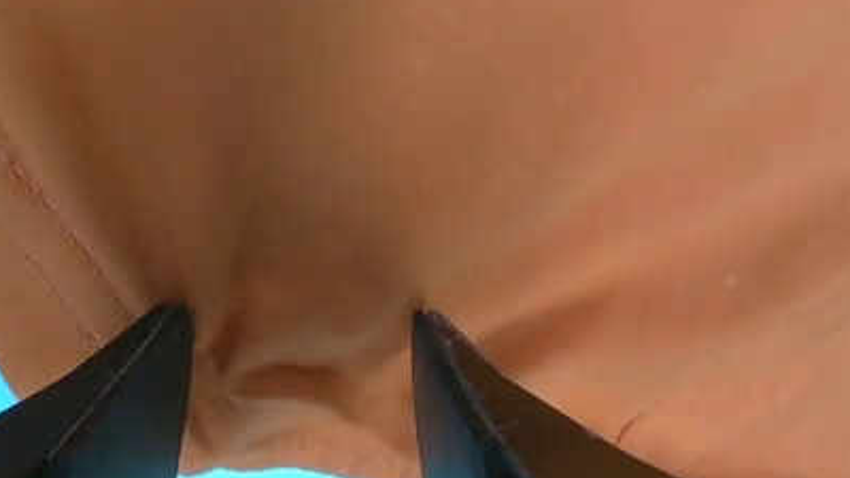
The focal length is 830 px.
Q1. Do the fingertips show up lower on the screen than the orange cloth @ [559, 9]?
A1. yes

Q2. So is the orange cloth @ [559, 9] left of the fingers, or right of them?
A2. right

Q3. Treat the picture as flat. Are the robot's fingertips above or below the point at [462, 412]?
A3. above

